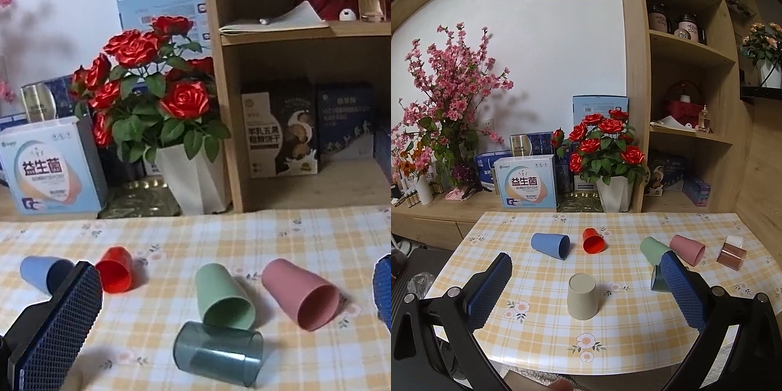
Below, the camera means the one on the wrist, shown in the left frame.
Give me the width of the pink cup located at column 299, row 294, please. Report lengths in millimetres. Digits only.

66

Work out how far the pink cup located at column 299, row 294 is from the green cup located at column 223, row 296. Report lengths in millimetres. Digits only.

97

